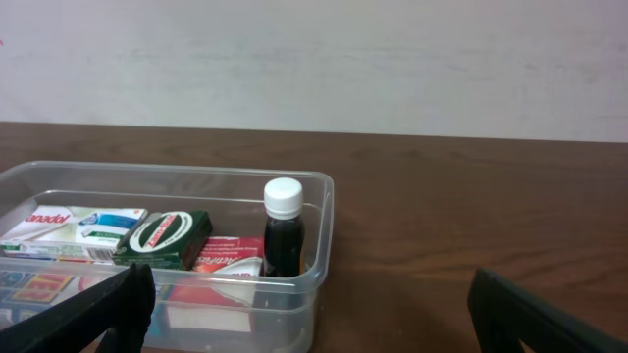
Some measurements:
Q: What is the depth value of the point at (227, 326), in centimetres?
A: approx. 23.1 cm
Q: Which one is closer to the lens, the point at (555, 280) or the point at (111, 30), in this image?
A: the point at (555, 280)
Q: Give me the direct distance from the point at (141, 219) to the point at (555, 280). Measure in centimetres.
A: approx. 40.6 cm
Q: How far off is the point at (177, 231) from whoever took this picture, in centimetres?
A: approx. 28.3 cm
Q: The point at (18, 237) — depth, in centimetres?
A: approx. 28.8 cm
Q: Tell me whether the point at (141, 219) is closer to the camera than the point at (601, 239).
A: yes
